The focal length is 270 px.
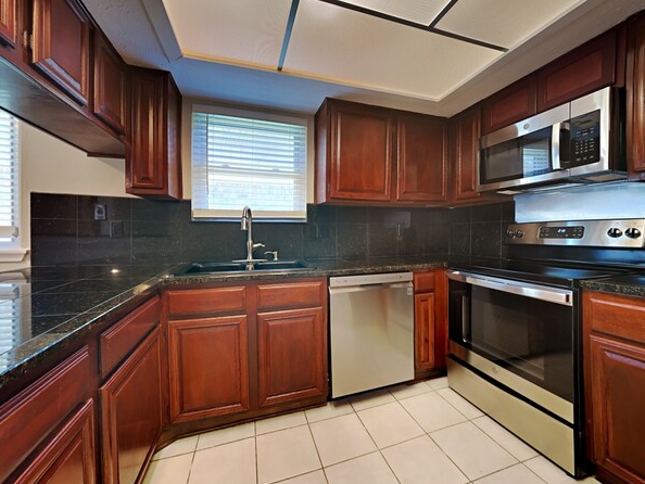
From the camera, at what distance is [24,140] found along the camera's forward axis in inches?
68.1

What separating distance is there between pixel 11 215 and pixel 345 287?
84.1 inches

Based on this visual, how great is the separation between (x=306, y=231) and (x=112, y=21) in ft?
5.44

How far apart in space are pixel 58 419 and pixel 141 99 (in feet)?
5.56

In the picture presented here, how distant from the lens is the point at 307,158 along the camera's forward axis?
2352 mm

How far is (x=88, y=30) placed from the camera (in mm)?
1240

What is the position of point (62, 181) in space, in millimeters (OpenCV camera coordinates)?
(-1705, -395, 1810)

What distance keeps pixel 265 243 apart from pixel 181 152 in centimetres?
91

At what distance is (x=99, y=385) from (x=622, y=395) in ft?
6.58

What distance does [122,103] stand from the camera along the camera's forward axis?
1575 mm

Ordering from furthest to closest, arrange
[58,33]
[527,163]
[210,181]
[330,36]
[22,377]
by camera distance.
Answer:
[210,181], [527,163], [330,36], [58,33], [22,377]

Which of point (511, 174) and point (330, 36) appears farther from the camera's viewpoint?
point (511, 174)

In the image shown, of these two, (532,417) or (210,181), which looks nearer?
(532,417)

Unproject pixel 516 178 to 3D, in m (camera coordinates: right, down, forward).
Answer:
(1.25, -0.41, 1.73)

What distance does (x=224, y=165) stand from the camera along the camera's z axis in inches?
84.2

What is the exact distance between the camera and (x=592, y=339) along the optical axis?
121cm

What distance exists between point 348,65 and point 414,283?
152 cm

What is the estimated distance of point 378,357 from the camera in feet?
6.13

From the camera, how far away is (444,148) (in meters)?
2.38

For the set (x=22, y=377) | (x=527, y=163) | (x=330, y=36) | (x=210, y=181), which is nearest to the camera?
(x=22, y=377)

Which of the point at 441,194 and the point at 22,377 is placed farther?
the point at 441,194

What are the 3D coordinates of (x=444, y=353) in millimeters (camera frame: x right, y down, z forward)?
(945, 859, 2092)

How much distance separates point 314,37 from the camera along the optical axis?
140cm
